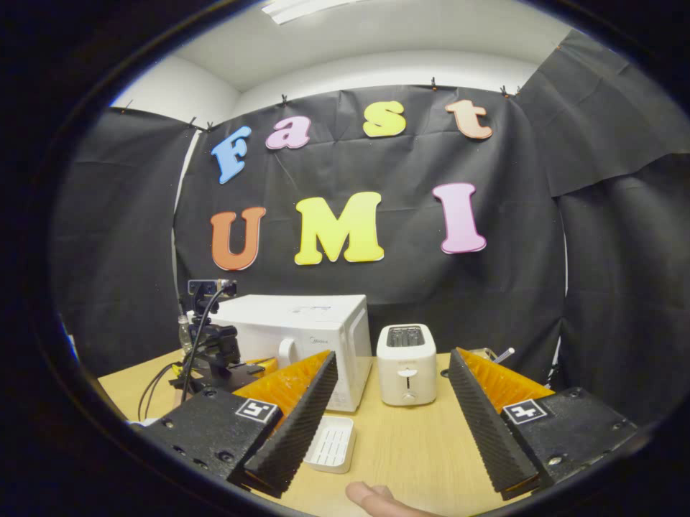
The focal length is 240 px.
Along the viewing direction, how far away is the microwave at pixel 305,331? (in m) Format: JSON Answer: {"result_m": 0.396}
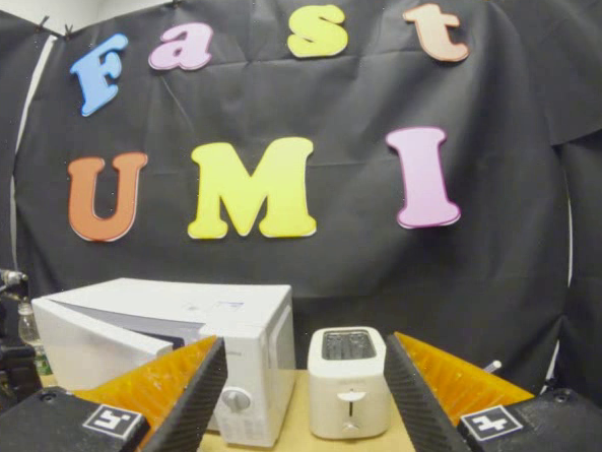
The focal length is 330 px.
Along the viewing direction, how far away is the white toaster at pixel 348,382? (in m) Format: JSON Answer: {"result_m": 0.406}
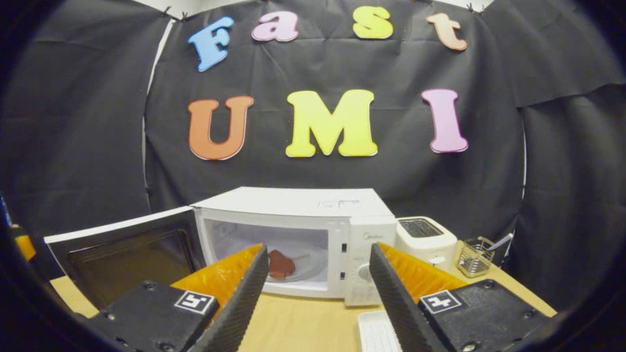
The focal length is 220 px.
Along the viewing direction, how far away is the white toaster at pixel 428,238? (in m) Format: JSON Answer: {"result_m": 0.424}
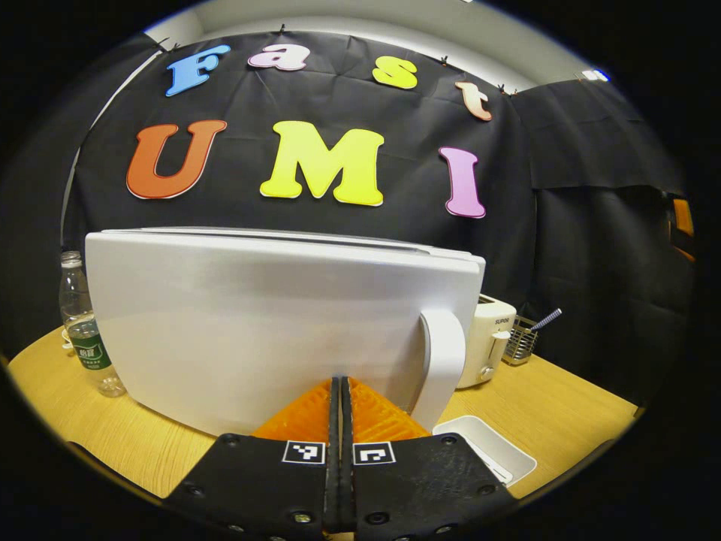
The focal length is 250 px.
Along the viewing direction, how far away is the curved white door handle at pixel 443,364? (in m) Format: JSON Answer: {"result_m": 0.117}
